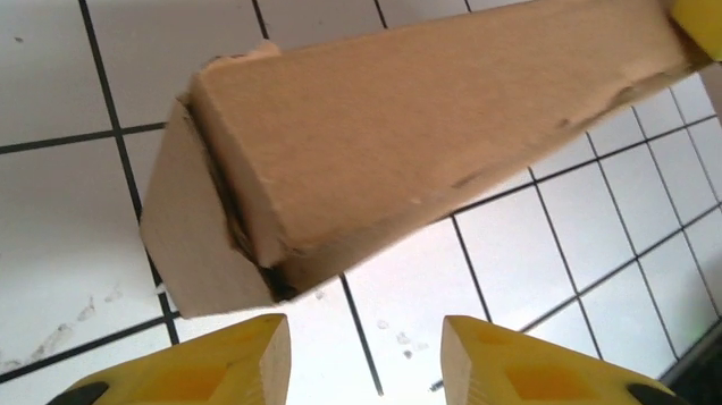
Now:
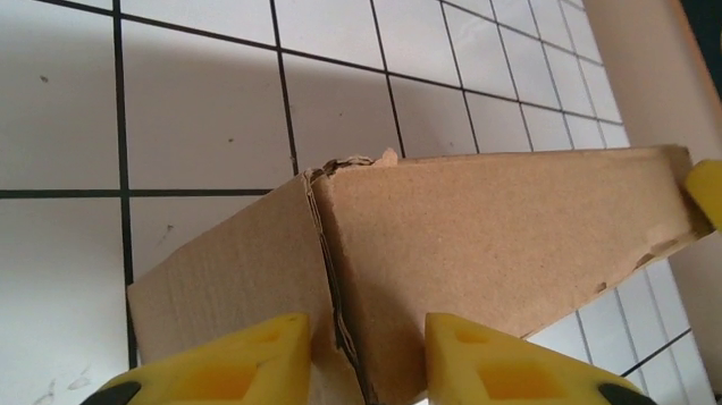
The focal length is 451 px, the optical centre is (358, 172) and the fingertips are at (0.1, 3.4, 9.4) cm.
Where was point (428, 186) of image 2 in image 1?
[322, 64]
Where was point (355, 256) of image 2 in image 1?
[242, 132]
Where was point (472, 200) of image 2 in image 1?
[381, 68]
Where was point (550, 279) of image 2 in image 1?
[493, 124]
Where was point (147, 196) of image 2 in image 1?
[140, 132]
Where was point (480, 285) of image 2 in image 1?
[402, 138]
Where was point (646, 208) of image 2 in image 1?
[619, 44]
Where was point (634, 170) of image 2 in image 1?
[602, 9]
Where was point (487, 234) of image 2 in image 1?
[404, 94]
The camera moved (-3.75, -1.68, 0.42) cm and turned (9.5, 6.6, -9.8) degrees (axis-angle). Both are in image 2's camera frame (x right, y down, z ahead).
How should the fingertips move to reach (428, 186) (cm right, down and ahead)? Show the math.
Match in image 1: (322, 64)
Lens distortion: small
With the camera's turn undone = (322, 64) rotated by (-9.5, -6.6, 9.8) degrees = (283, 131)
Disparity in x = 283 - 428 = -145 px
Pixels from centre = 283 - 358 = -75 px
Depth = (focal length × move right - pixels from centre × move ahead) / disparity = (451 × (-3.75) - (-75) × 0.42) / (-145) = (-1691.25 - (-31.5)) / (-145) = -1659.75 / (-145) = 11.4 cm
Right of the camera = (x - centre x) × depth / focal length = (428 - 358) × 11.4 / 451 = 1.8 cm
Down from the camera = (y - centre y) × depth / focal length = (186 - 172) × 11.4 / 451 = 0.4 cm
Offset = (right, down, depth) - fingertips = (1.8, 0.4, 11.4) - (0.1, 3.4, 9.4) = (1.7, -3.0, 2.0) cm
Between the fingers? no
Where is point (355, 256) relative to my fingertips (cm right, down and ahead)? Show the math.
Match in image 1: (242, 132)
Lens distortion: small
With the camera's turn undone = (242, 132) rotated by (-9.5, -6.6, 9.8) degrees = (188, 182)
Disparity in x = 188 - 355 = -167 px
Pixels from centre = 188 - 358 = -170 px
Depth = (focal length × move right - pixels from centre × move ahead) / disparity = (451 × (-3.75) - (-170) × 0.42) / (-167) = (-1691.25 - (-71.4)) / (-167) = -1619.85 / (-167) = 9.7 cm
Right of the camera = (x - centre x) × depth / focal length = (355 - 358) × 9.7 / 451 = -0.1 cm
Down from the camera = (y - centre y) × depth / focal length = (256 - 172) × 9.7 / 451 = 1.8 cm
Offset = (right, down, depth) - fingertips = (-0.1, 1.8, 9.7) - (0.1, 3.4, 9.4) = (-0.2, -1.6, 0.3) cm
Between the fingers? maybe
